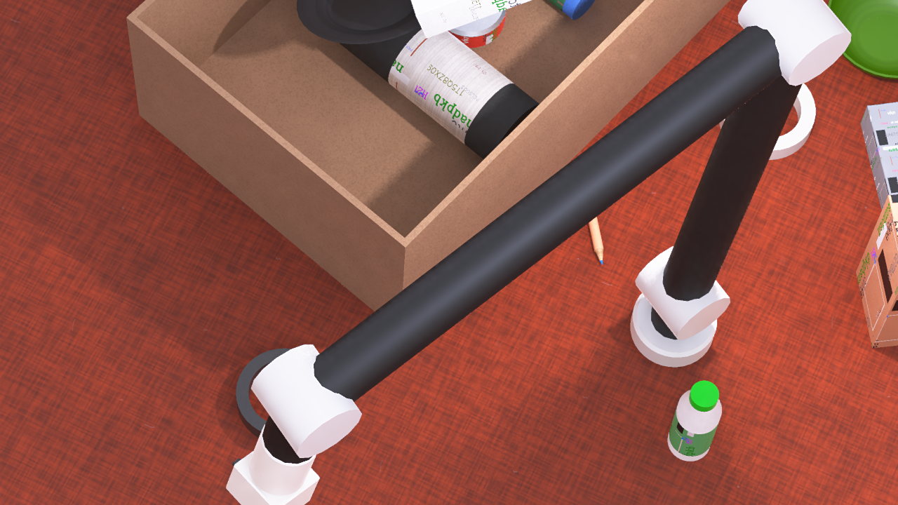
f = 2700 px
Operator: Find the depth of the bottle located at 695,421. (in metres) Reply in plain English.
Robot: From the viewpoint of this photo, the bottle located at 695,421 is 2.84 m away.
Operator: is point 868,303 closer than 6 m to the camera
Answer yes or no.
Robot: Yes.
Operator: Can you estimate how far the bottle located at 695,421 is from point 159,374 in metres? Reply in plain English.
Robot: From point 159,374 to the bottle located at 695,421 it is 0.59 m.
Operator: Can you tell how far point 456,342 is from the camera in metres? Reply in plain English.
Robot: The z-distance from the camera to point 456,342 is 2.98 m.
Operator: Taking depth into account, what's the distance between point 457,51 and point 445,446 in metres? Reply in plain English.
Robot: The distance separating point 457,51 and point 445,446 is roughly 0.45 m.
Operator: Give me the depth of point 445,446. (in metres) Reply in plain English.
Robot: Seen from the camera, point 445,446 lies at a depth of 2.92 m.
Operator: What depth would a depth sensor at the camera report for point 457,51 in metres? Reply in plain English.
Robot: Looking through the camera, point 457,51 is about 3.03 m away.
